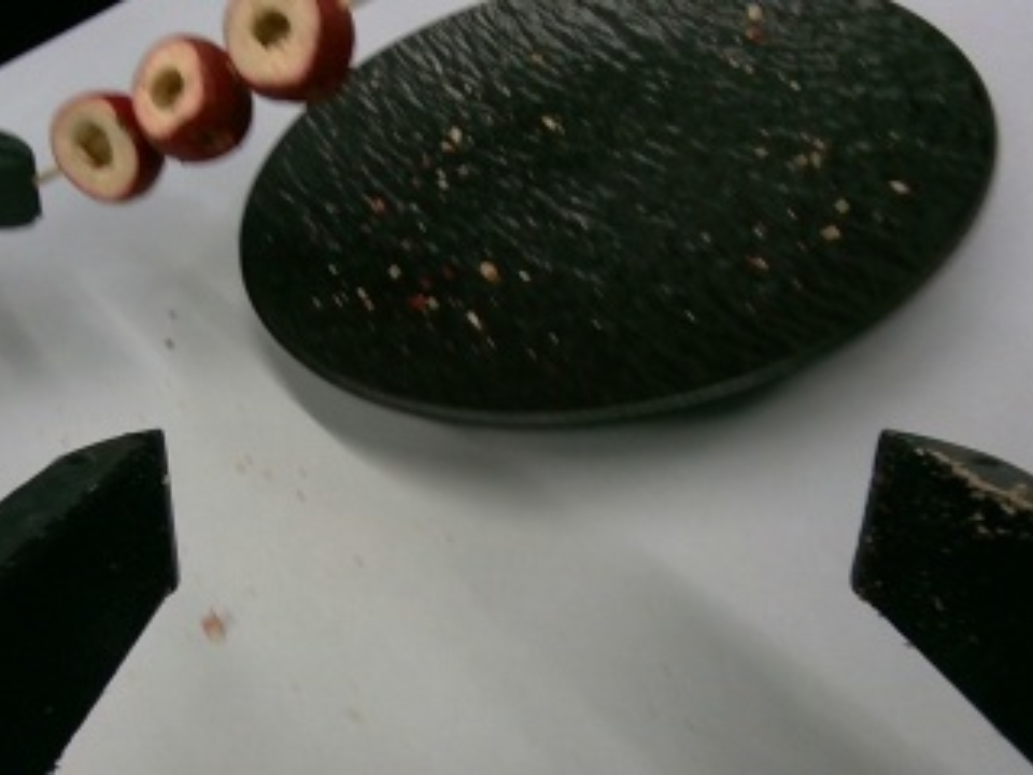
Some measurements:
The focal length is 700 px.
Which side of the frame, right or left, is free of the rounds?
Answer:
right
Imagine arms parked at each side of the frame. Which arm, right or left, would need to stretch less to reach the rounds?
Answer:
left
